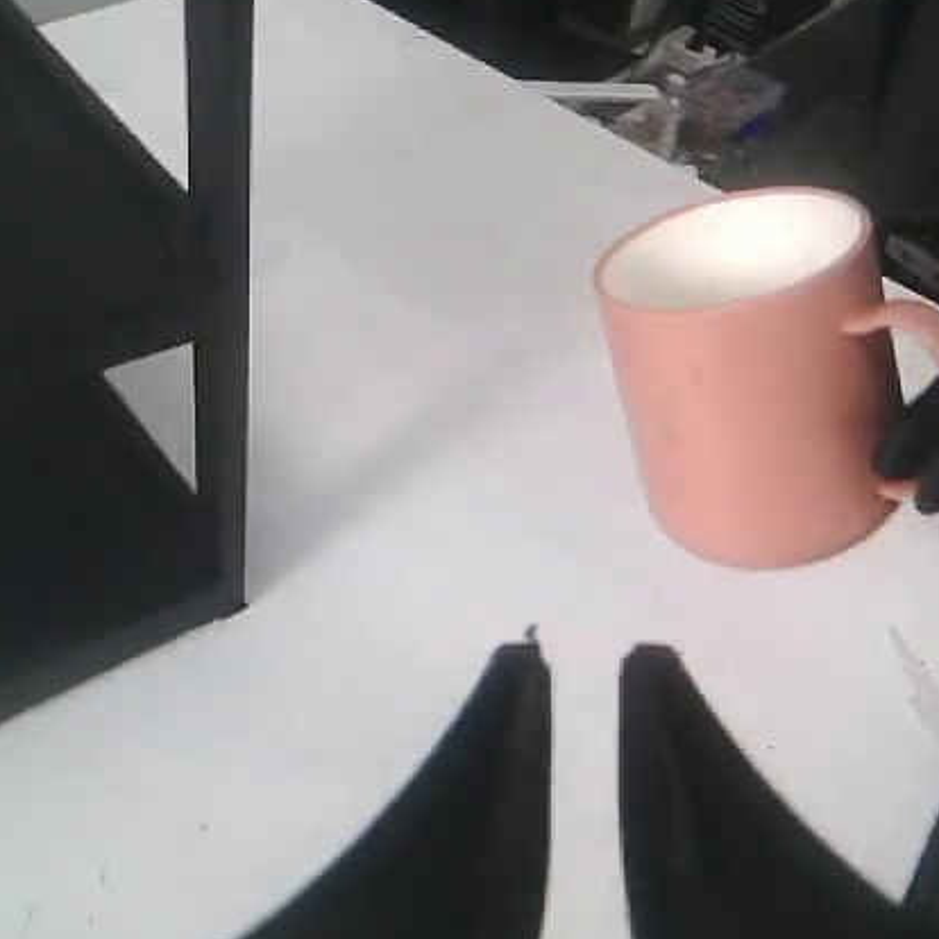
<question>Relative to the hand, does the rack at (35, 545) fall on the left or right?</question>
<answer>left</answer>
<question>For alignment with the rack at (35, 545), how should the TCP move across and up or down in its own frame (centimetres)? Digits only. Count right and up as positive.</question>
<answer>[-23.0, -14.4]</answer>
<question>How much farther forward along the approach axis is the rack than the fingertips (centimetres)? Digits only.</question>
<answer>33.0</answer>
